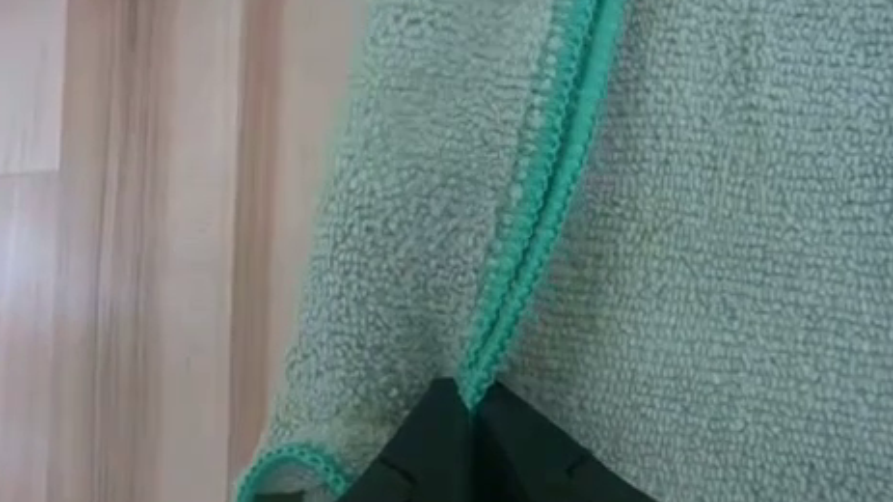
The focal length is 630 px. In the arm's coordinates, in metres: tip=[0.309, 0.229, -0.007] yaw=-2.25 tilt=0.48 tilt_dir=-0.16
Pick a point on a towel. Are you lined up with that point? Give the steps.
Towel: at (355, 389)
Spot straight below the gripper: (457, 398)
Offset right in the image ≈ -0.018 m
Offset up in the image ≈ 0.002 m
Image right, in the arm's axes = (cos(yaw), sin(yaw)) = (cos(-2.25), sin(-2.25)) = (-0.628, -0.778)
Image up, in the arm's axes = (-sin(yaw), cos(yaw)) = (0.778, -0.628)
Move = offset right × image right + offset up × image up = -0.018 × (-0.628, -0.778) + 0.002 × (0.778, -0.628) = (0.013, 0.013) m
New position = tip + move = (0.309, 0.229) + (0.013, 0.013) = (0.322, 0.242) m
Length of the move = √(0.013² + 0.013²) = 0.018 m
Lined up (within 0.02 m)? 0.018 < 0.02, so yes
